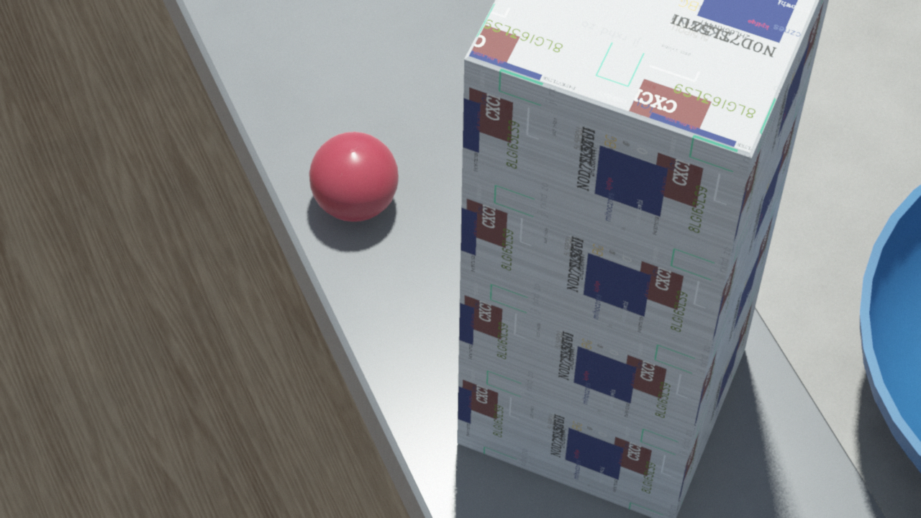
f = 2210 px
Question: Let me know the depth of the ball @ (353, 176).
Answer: Somewhere near 75.2 cm.

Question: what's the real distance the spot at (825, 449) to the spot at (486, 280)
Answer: The distance is about 15.8 cm.

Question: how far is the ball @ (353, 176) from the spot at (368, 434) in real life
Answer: roughly 97.8 cm

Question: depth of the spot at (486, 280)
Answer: I'd estimate 63.6 cm.

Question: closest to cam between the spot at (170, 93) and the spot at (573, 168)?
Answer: It's the spot at (573, 168).

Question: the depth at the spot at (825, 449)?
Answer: Estimated at 73.1 cm.

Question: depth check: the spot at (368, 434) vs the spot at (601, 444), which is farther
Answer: The spot at (368, 434), it's more distant.

